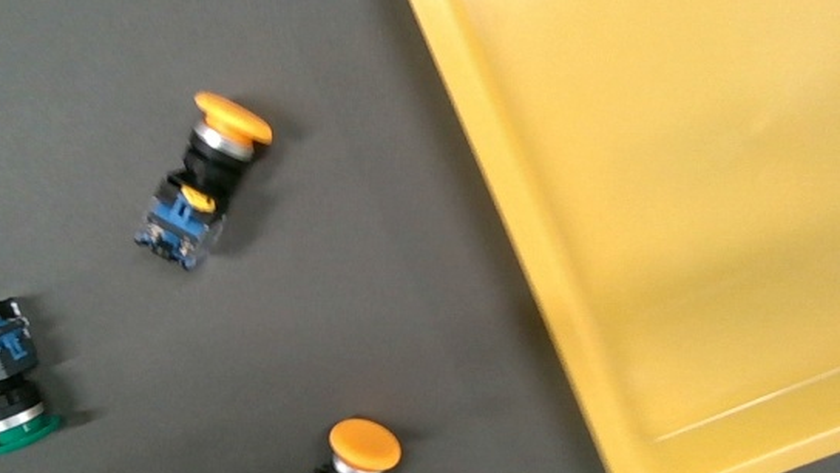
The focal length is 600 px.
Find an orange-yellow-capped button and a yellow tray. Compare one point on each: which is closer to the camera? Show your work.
Orange-yellow-capped button: at (365, 445), depth ~ 31.7 cm
Yellow tray: at (640, 64), depth ~ 28.2 cm
Comparison: 28.2 < 31.7
Closer to the camera: yellow tray
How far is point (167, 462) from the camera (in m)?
0.35
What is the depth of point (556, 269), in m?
0.28
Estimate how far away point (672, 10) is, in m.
0.28
